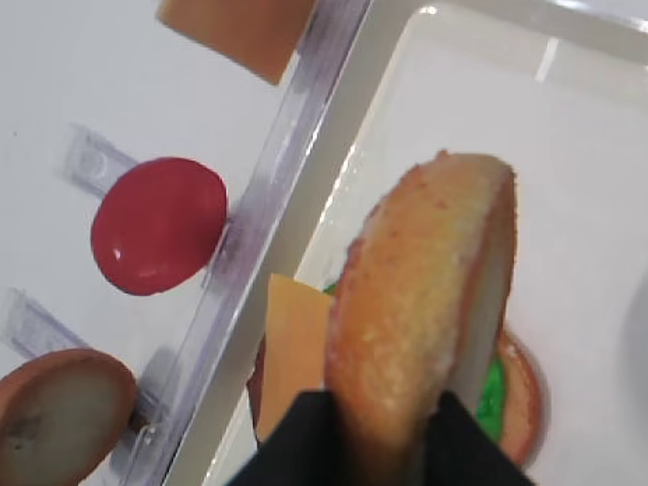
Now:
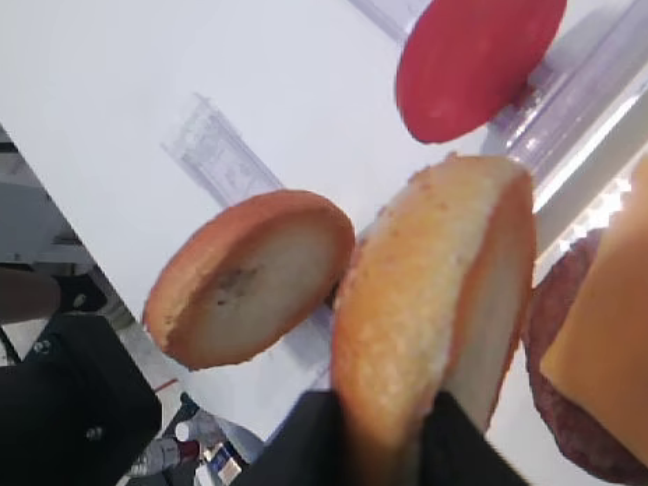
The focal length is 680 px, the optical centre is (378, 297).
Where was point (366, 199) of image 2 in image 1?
[146, 340]
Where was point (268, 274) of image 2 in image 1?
[56, 416]
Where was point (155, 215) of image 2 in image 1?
hidden
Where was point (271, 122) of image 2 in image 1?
[71, 298]
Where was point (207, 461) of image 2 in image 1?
out of view
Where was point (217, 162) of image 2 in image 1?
[38, 338]
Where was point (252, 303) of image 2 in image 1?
[50, 442]
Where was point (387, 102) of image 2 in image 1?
hidden
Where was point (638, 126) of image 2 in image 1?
[289, 250]
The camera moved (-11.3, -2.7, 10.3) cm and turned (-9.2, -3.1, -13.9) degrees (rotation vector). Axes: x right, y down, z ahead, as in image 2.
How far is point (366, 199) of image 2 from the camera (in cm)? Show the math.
Match in image 1: (146, 340)
Lens distortion: small
Corrected for the turn = (146, 340) rotated by (9.2, 3.1, 13.9) degrees = (194, 179)
Disparity in x = 194 − 366 = -172 px
Pixels from centre = 194 − 378 = -184 px
Depth = (focal length × move right − pixels from centre × move ahead) ÷ disparity = (680 × (-11.3) − (-184) × 10.3) ÷ (-172) = (-7684 − (-1895.2)) ÷ (-172) = -5788.8 ÷ (-172) = 33.7 cm
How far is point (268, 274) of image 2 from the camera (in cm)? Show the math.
Match in image 1: (56, 416)
Lens distortion: small
Corrected for the turn = (56, 416) rotated by (9.2, 3.1, 13.9) degrees = (96, 231)
Disparity in x = 96 − 268 = -172 px
Pixels from centre = 96 − 378 = -282 px
Depth = (focal length × move right − pixels from centre × move ahead) ÷ disparity = (680 × (-11.3) − (-282) × 10.3) ÷ (-172) = (-7684 − (-2904.6)) ÷ (-172) = -4779.4 ÷ (-172) = 27.8 cm
